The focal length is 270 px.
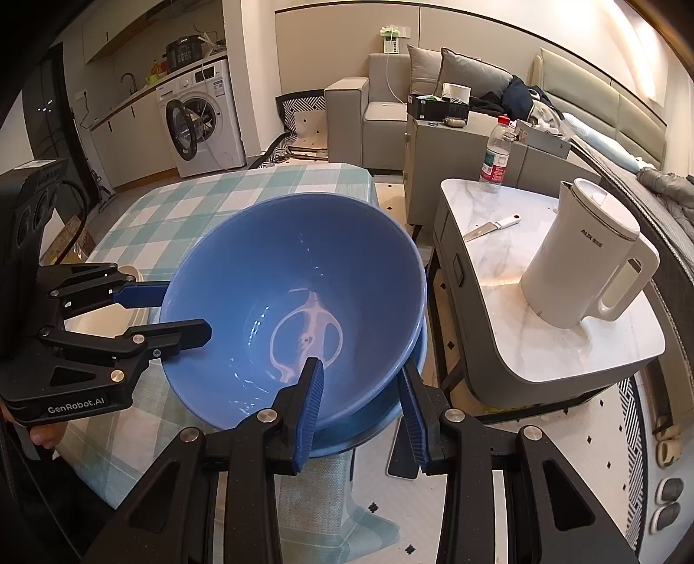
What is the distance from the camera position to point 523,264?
46.4cm

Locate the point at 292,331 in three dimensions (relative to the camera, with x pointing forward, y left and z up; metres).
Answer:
(0.208, 0.054, -0.025)

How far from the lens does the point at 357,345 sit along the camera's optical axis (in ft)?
0.615

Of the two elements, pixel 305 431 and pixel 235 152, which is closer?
pixel 305 431

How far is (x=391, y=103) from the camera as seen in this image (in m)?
1.349

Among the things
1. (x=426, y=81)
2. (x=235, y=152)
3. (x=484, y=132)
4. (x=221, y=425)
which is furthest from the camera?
(x=235, y=152)

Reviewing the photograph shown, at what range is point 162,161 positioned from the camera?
155.1 cm

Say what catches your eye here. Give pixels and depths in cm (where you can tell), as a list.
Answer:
- water bottle (496, 152)
- cream dish (108, 320)
- white kettle (582, 260): 28.1 cm
- marble side table (542, 347): 35.2 cm
- knife (490, 229): 52.4 cm
- washing machine (204, 121): 124.1 cm

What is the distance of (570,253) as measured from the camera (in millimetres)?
298

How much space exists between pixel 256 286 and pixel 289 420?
0.495ft

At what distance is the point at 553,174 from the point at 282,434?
3.254ft

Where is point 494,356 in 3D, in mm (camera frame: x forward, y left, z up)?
(365, -206, -86)

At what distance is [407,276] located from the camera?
149mm

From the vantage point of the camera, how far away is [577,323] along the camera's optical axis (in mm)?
374

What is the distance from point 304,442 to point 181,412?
0.236 metres

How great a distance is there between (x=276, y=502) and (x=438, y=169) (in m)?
0.861

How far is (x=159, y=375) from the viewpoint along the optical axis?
0.789ft
